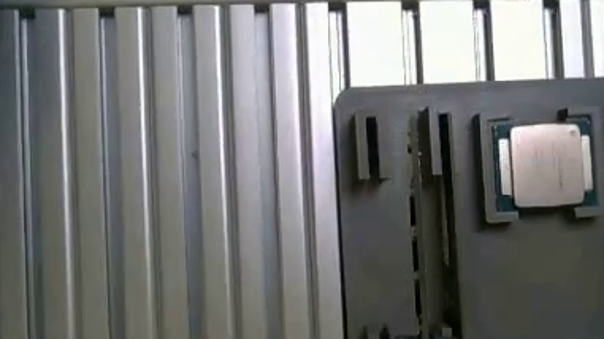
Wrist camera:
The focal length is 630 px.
**The square silver processor chip located at [546, 151] sits toward which compass direction, east or west, if this photo was taken with the camera level and looking north?**
east

**After spinning the image a full circle, would the square silver processor chip located at [546, 151] lie left or right of centre?**
right

